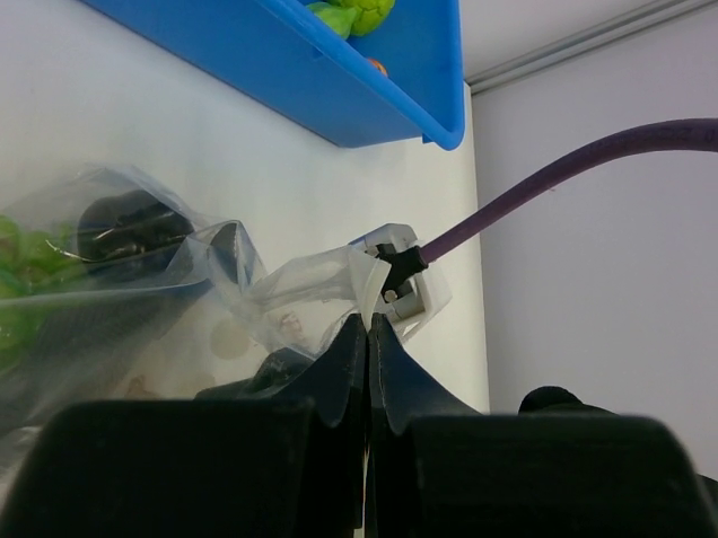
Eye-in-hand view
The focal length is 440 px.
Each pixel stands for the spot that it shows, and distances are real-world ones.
Query: Based on this photo, what's the distance between the spot at pixel (427, 272) and the spot at pixel (296, 25)? No need to be exact.
Result: about 18 centimetres
Query: Of the two, the spot at pixel (368, 113) and the spot at pixel (162, 299), which is closest to the camera?
Result: the spot at pixel (162, 299)
Query: depth from camera for the spot at pixel (659, 88)
No need to be exact.
Result: about 66 centimetres
Query: Of the two, the spot at pixel (261, 170) and the spot at pixel (427, 272), which is closest to the camera?
Result: the spot at pixel (427, 272)
Query: Between the spot at pixel (676, 420) and the spot at pixel (296, 25), which is at greater depth?
Result: the spot at pixel (676, 420)
Query: Can you measure the spot at pixel (162, 299) to the spot at pixel (368, 113)? No need to be exact.
Result: about 23 centimetres
Query: Find the distance between the spot at pixel (261, 170) and the spot at pixel (676, 420). No need to be exact.
Result: about 62 centimetres
